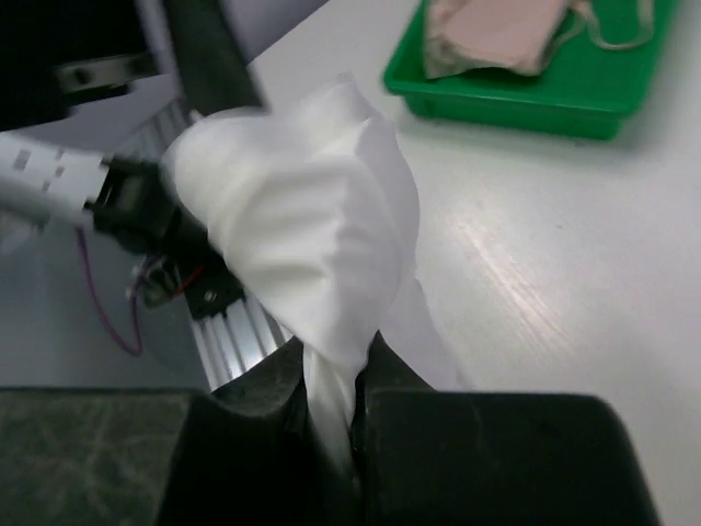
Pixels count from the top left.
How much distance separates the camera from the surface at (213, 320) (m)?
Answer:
Around 0.501 m.
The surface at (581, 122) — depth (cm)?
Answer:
Around 38.8 cm.
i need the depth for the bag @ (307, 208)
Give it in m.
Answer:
Its depth is about 0.101 m.
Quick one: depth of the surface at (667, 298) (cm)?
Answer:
That's 33.8 cm.
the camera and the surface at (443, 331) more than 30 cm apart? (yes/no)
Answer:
yes
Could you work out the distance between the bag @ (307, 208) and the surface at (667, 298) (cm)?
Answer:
Roughly 35.2 cm.
